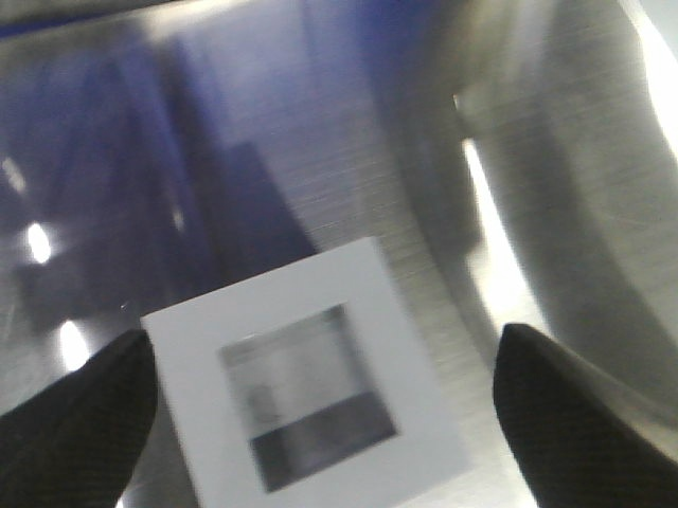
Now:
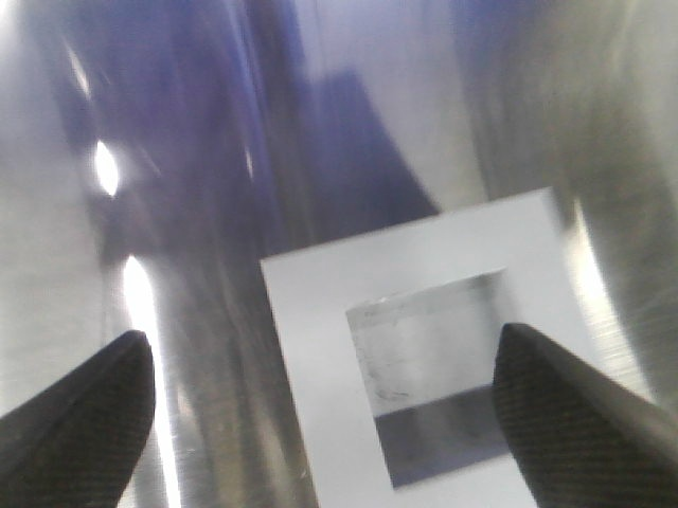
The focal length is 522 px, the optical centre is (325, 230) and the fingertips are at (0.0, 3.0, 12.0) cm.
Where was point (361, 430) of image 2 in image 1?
[237, 451]
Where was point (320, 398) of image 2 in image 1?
[201, 428]
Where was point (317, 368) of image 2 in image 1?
[197, 403]
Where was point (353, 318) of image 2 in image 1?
[228, 355]
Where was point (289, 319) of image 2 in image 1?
[172, 362]
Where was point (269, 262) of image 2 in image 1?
[153, 317]
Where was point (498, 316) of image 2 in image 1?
[349, 342]
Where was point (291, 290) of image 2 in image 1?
[172, 338]
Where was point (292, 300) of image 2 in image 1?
[173, 345]
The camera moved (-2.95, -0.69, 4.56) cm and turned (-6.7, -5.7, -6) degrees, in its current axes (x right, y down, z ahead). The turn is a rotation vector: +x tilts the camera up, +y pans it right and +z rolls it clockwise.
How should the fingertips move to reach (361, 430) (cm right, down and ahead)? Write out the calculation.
Same point in image 1: (237, 451)
Lens distortion: small
Without the rotation = (237, 451) rotated by (6.7, 5.7, 6) degrees = (274, 373)
Disparity in x = 274 - 361 = -87 px
Pixels from centre = 274 - 325 = -51 px
Depth = (focal length * move right - pixels from centre * move ahead) / disparity = (522 * (-2.95) - (-51) * 4.56) / (-87) = (-1539.9 - (-232.56)) / (-87) = -1307.34 / (-87) = 15.0 cm
Right of the camera = (x - centre x) * depth / focal length = (361 - 325) * 15.0 / 522 = 1.0 cm
Down from the camera = (y - centre y) * depth / focal length = (430 - 230) * 15.0 / 522 = 5.7 cm
Offset = (right, down, depth) - fingertips = (1.0, 5.7, 15.0) - (0.0, 3.0, 12.0) = (1.0, 2.7, 3.0) cm
Between the fingers? no
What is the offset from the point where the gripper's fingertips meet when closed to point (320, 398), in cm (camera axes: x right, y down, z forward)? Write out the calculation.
Same point in image 1: (201, 428)
Lens distortion: small
Without the rotation = (201, 428) rotated by (6.7, 5.7, 6) degrees = (242, 347)
Disparity in x = 242 - 320 = -78 px
Pixels from centre = 242 - 325 = -83 px
Depth = (focal length * move right - pixels from centre * move ahead) / disparity = (522 * (-2.95) - (-83) * 4.56) / (-78) = (-1539.9 - (-378.48)) / (-78) = -1161.42 / (-78) = 14.9 cm
Right of the camera = (x - centre x) * depth / focal length = (320 - 325) * 14.9 / 522 = -0.1 cm
Down from the camera = (y - centre y) * depth / focal length = (398 - 230) * 14.9 / 522 = 4.8 cm
Offset = (right, down, depth) - fingertips = (-0.1, 4.8, 14.9) - (0.0, 3.0, 12.0) = (-0.1, 1.8, 2.9) cm
Between the fingers? no
